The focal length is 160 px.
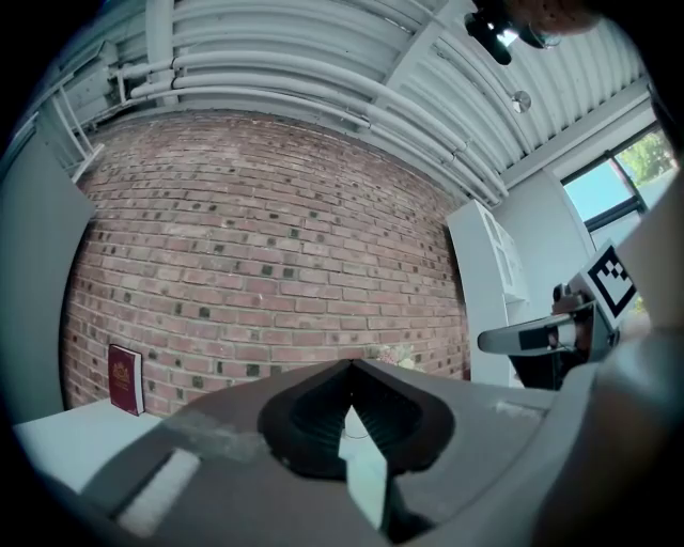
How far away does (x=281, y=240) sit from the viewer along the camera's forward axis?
602 mm

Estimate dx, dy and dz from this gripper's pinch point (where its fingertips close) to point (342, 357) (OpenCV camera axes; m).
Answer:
(-0.025, 0.249, 0.458)

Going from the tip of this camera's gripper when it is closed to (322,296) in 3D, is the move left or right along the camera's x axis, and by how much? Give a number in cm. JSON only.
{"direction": "left", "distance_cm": 10.3}

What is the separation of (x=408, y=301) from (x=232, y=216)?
881mm

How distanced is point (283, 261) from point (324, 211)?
1.040ft

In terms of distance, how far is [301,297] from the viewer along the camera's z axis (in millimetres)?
576

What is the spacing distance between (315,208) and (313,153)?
1.467ft

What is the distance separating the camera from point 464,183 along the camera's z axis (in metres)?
1.33

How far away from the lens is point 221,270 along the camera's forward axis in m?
0.48

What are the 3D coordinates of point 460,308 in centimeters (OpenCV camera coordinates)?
(75.0, 20.6, 93.2)

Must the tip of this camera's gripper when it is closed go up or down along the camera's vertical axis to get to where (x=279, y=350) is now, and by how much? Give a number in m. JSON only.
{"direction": "down", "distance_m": 0.196}

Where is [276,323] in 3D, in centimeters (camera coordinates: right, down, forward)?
(-24.3, 15.8, 51.4)

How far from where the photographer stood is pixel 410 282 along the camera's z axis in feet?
2.65

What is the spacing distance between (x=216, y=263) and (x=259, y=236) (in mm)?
188

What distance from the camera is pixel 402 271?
0.80 meters

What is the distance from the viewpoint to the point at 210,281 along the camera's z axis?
18.03 inches

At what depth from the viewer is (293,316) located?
543mm

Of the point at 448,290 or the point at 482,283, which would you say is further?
the point at 448,290

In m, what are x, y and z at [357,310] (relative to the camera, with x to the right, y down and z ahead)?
(0.042, 0.135, 0.647)

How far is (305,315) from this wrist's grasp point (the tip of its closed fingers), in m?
0.48

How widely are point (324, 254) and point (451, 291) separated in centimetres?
84.1

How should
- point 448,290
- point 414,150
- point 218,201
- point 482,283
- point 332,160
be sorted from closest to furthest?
point 218,201 < point 482,283 < point 332,160 < point 448,290 < point 414,150

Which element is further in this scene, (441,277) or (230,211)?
(441,277)

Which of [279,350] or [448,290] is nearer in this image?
[279,350]

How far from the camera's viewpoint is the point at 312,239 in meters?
0.66

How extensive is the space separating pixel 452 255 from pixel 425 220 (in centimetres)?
32.9

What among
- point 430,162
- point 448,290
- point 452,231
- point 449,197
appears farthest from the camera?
point 449,197
